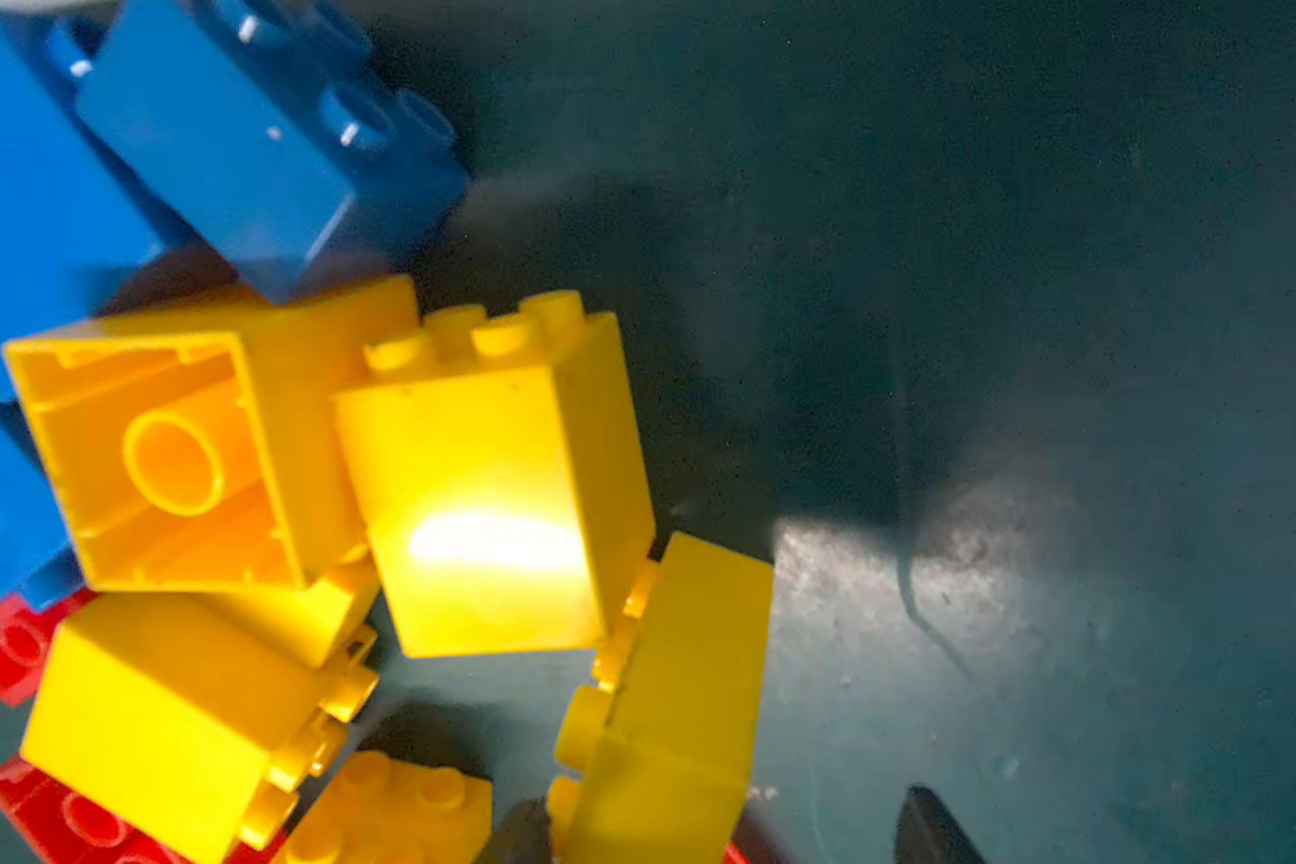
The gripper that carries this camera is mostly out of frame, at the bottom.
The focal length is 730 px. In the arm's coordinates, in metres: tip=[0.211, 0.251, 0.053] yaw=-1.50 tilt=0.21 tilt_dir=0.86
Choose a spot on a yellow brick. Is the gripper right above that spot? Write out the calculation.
Yellow brick: pixel (666, 721)
Going straight down, the gripper lands at: (698, 849)
Error right in the picture ≈ -0.005 m
Error up in the picture ≈ 0.012 m
Picture right, in the arm's axes = (cos(yaw), sin(yaw)) = (cos(-1.50), sin(-1.50)) = (0.071, -0.997)
Picture up, in the arm's axes = (-sin(yaw), cos(yaw)) = (0.997, 0.071)
Move = error right · picture right + error up · picture up = -0.005 · (0.071, -0.997) + 0.012 · (0.997, 0.071) = (0.012, 0.006) m
Target = tip + move = (0.211, 0.251) + (0.012, 0.006) = (0.223, 0.257) m
Length of the move = √(0.012² + 0.006²) = 0.013 m
Lined up (within 0.02 m)? 0.013 < 0.02, so yes
